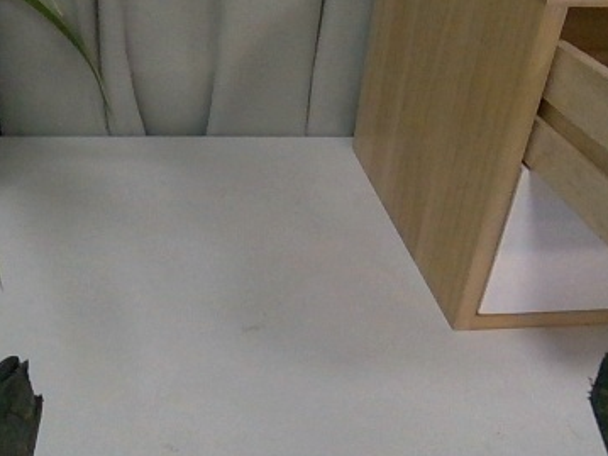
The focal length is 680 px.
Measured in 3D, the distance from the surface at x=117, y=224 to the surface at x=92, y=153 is 13.3 centimeters.
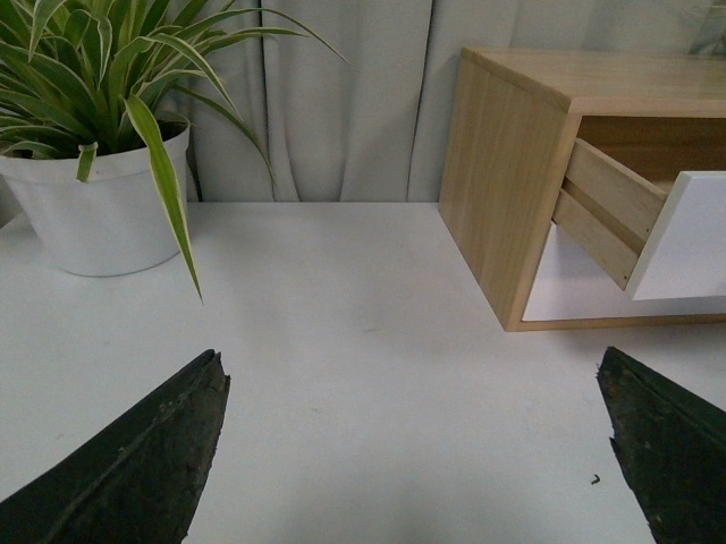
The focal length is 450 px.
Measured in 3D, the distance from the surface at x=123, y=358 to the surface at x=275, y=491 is 18.5 centimeters.
